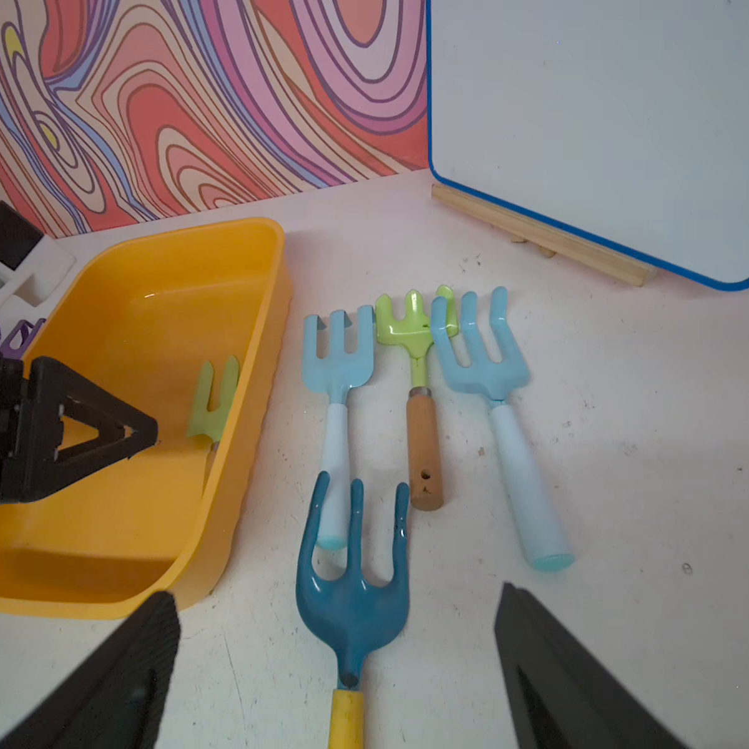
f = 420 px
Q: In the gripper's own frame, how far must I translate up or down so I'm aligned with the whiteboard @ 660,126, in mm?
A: 100 millimetres up
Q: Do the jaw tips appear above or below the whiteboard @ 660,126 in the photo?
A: below
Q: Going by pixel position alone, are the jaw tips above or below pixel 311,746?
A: above
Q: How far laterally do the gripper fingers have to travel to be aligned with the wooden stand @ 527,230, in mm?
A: 161 millimetres right
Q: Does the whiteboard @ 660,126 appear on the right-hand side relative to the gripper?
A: yes
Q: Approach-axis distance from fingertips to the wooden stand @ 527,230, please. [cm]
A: 32.7 centimetres
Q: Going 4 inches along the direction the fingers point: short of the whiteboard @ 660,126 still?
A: yes
